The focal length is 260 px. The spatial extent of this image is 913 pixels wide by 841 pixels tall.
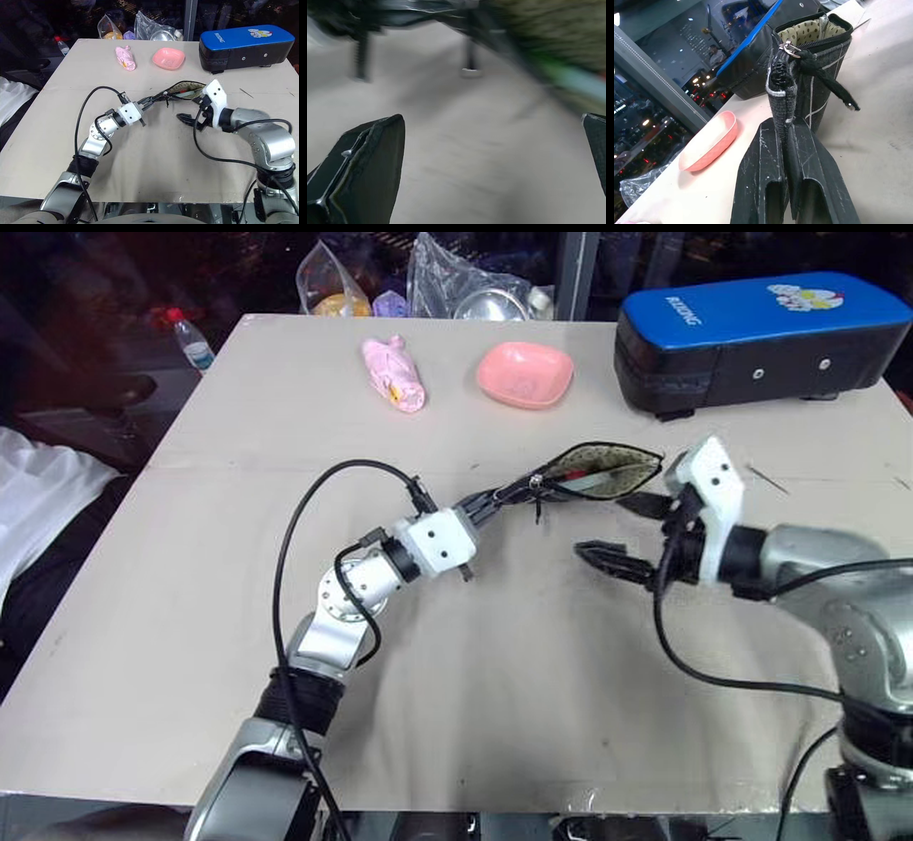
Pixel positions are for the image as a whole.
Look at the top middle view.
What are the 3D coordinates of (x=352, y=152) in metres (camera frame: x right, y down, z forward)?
(-0.027, 0.011, 0.067)

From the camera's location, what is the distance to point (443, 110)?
23.8cm

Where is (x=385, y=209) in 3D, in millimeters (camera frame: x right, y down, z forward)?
(-21, 29, 78)

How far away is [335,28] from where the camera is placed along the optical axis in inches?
7.06

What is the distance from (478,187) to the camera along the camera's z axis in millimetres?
194

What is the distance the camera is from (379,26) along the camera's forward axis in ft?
0.602

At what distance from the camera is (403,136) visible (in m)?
0.099

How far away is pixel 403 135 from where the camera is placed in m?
0.099

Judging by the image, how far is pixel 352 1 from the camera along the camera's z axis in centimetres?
17.1

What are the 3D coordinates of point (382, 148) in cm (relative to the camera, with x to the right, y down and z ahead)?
(-2.2, 1.1, 7.6)

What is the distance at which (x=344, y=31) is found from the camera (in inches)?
7.26

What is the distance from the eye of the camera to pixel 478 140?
22.0 cm
